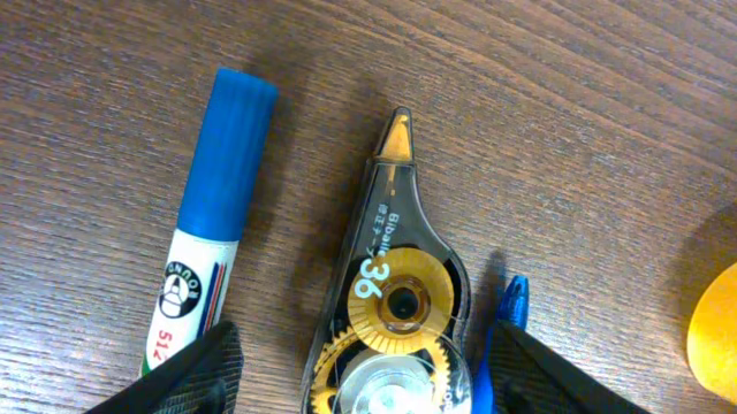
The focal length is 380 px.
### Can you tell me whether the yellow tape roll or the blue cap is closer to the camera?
blue cap

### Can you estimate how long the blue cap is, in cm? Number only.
3.8

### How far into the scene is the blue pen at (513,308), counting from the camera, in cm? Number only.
10.9

